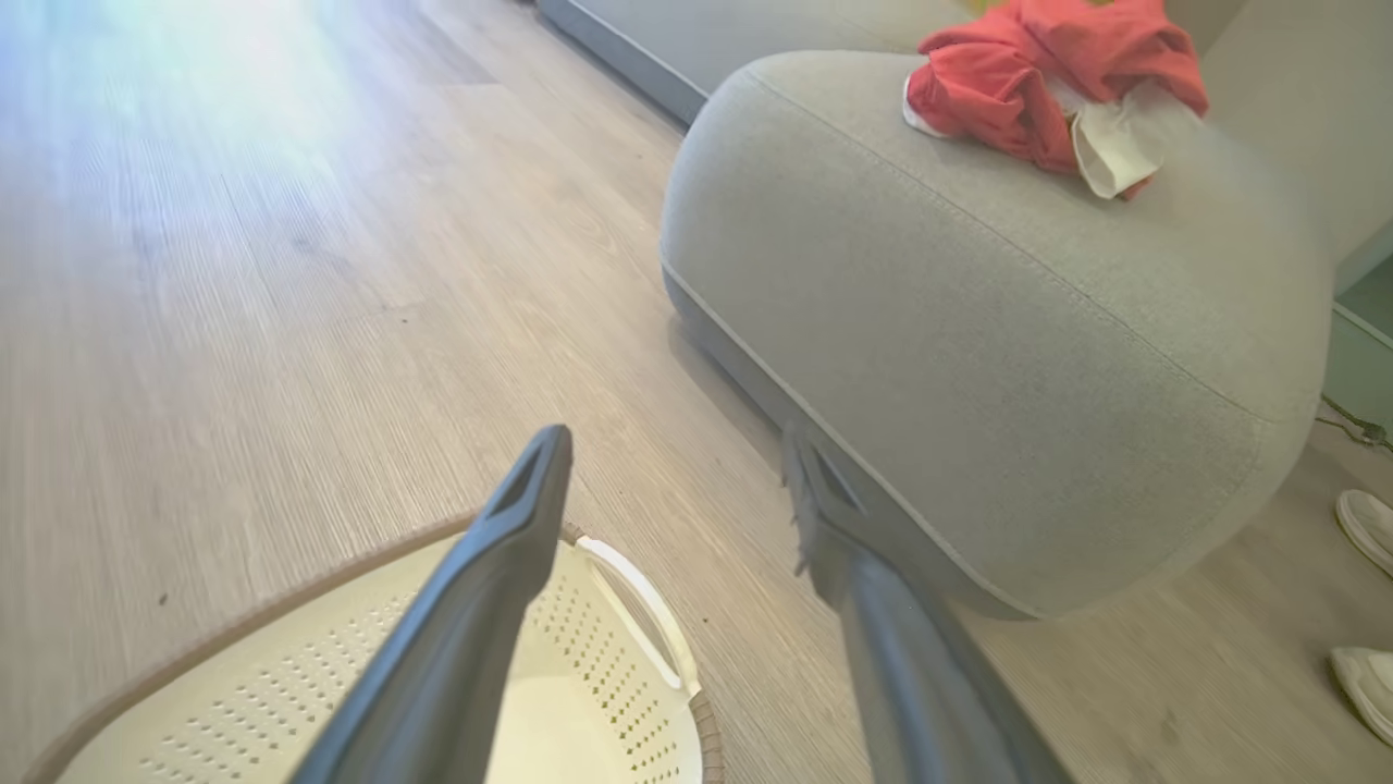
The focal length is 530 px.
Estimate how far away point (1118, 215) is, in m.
0.383
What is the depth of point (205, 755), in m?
0.269
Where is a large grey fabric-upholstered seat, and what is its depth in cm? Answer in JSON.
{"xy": [979, 328], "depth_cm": 38.6}
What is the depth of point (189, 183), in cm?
69.9
